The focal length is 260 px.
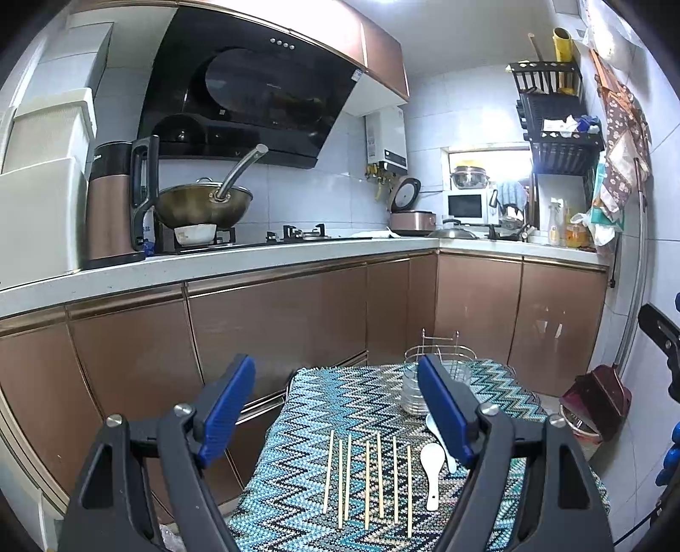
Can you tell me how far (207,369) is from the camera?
500 millimetres

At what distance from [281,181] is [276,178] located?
35 mm

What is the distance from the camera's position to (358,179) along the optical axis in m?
1.604

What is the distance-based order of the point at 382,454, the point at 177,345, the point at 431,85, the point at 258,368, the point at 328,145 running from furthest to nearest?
1. the point at 431,85
2. the point at 328,145
3. the point at 258,368
4. the point at 177,345
5. the point at 382,454

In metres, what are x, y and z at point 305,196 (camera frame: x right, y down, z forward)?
(-0.164, -0.476, 1.331)

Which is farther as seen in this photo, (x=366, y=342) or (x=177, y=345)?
(x=366, y=342)

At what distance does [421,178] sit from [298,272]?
1569 mm

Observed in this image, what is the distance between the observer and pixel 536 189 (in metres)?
1.205

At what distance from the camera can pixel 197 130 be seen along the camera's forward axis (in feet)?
2.507

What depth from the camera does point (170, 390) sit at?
43.3 centimetres

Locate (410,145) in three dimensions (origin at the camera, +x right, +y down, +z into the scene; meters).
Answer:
(0.583, -1.109, 1.787)

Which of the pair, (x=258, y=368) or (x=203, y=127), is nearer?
(x=258, y=368)

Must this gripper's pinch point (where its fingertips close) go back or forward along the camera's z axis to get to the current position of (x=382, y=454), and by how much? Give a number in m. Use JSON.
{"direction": "forward", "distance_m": 0.254}

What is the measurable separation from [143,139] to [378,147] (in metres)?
1.492

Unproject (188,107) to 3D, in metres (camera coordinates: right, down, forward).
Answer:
(-0.524, -0.633, 0.651)

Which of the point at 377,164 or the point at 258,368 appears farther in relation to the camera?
the point at 377,164

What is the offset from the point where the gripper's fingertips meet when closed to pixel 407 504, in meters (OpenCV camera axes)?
(0.104, 0.284, 0.140)

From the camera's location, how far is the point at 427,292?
1.223m

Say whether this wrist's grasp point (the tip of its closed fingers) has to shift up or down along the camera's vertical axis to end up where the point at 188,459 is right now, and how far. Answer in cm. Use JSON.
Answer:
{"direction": "down", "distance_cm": 1.8}

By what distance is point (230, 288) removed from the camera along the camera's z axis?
1.721 feet

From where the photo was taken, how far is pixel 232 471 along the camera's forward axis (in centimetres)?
54.5

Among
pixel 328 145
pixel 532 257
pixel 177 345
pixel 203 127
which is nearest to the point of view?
pixel 177 345

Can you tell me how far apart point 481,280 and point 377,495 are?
1101 millimetres

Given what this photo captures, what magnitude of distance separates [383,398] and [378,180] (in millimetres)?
1537

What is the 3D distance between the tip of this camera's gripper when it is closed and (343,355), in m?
0.720

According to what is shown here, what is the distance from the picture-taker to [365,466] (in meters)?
0.362

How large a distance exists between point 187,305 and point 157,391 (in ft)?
0.651
